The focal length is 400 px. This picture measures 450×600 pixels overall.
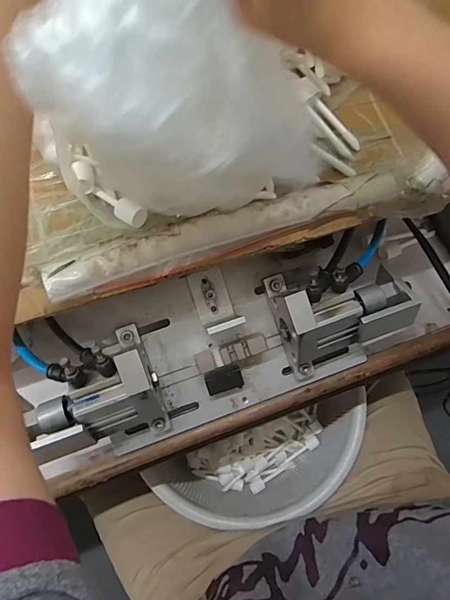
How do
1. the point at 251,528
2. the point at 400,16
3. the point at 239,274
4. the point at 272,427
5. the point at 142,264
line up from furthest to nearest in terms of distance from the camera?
1. the point at 272,427
2. the point at 251,528
3. the point at 239,274
4. the point at 142,264
5. the point at 400,16

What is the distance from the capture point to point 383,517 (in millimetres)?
264

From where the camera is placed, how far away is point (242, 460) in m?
0.64

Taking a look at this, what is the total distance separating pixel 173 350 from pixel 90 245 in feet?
0.45

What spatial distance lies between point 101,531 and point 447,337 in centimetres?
53.8

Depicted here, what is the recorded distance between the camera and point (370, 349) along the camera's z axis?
45.4cm

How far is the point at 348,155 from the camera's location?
362mm

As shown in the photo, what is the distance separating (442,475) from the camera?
1.808 ft

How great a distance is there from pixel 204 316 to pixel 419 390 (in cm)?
85.7

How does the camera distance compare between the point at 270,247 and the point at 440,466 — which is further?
the point at 440,466

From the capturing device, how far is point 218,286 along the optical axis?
410 millimetres

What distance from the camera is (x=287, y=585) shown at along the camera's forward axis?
261 millimetres

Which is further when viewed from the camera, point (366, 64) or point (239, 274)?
point (239, 274)

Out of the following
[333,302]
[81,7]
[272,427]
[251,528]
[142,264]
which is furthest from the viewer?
[272,427]

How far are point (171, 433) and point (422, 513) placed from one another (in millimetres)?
236

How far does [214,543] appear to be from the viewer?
521 millimetres

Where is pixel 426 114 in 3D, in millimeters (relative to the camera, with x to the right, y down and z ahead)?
(120, -110, 239)

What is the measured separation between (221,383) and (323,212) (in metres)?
0.19

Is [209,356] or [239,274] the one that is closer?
[209,356]

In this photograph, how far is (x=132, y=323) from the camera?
15.95 inches

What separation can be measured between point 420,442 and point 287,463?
0.21 m

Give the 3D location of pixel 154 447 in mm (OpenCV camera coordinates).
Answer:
(-72, 151, 411)

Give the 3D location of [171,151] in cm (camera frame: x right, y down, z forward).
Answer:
(-2.7, -7.5, 20.3)
